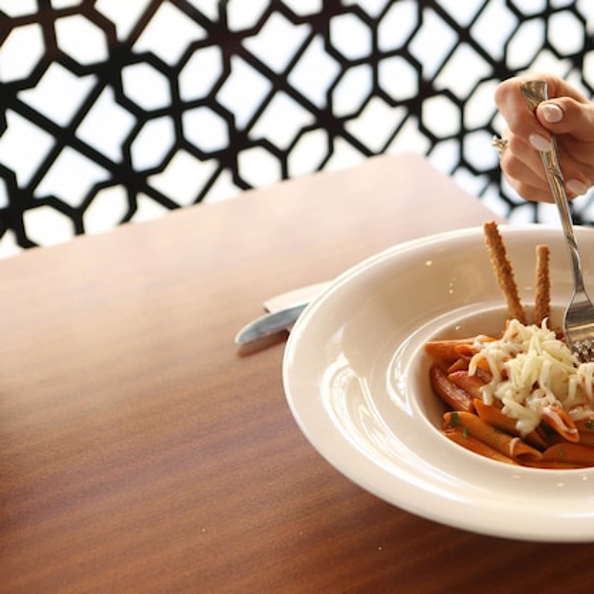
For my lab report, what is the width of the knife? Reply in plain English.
To fit around the knife, the fingers should spread 21 millimeters.

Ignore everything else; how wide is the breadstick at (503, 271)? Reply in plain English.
Measured across, the breadstick at (503, 271) comes to 9 millimeters.

